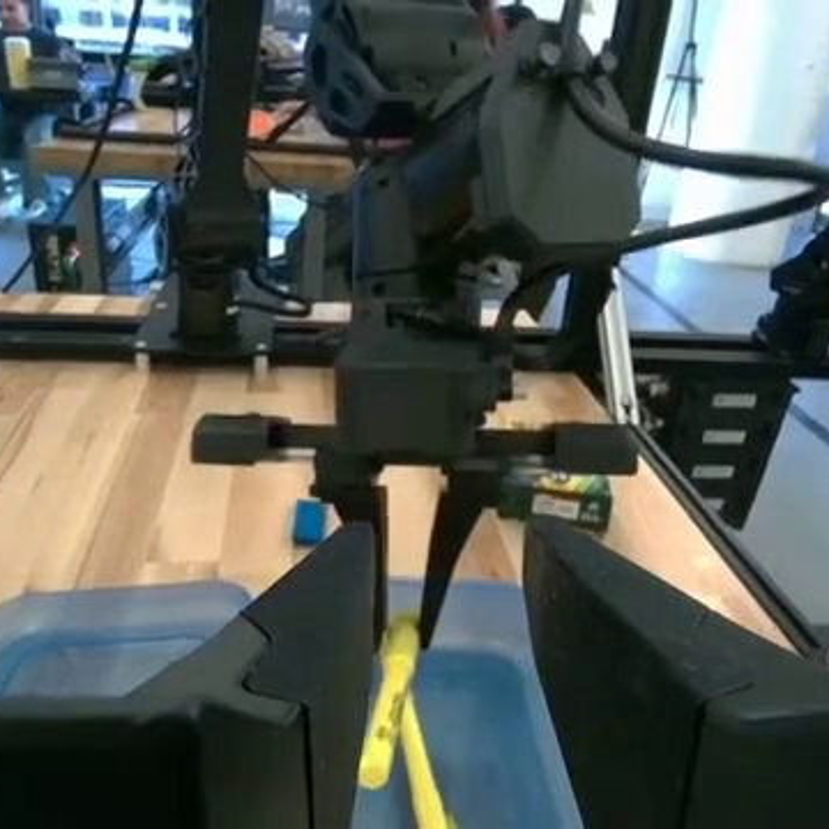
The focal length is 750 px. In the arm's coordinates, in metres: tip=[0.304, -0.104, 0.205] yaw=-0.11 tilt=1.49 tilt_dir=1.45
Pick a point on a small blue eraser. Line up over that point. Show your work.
Small blue eraser: at (307, 521)
Spot straight below the gripper: below the picture
Gap right in the picture ~ -0.038 m
Gap up in the picture ~ 0.319 m
Picture right, in the arm's axes = (cos(yaw), sin(yaw)) = (cos(-0.11), sin(-0.11)) = (0.994, -0.110)
Picture up, in the arm's axes = (-sin(yaw), cos(yaw)) = (0.110, 0.994)
Move = gap right * picture right + gap up * picture up = -0.038 * (0.994, -0.110) + 0.319 * (0.110, 0.994) = (-0.003, 0.321) m
New position = tip + move = (0.304, -0.104) + (-0.003, 0.321) = (0.301, 0.217) m
Length of the move = sqrt((-0.003)**2 + 0.321**2) = 0.321 m
Lined up already (within 0.02 m)? 0.321 >= 0.02, so no
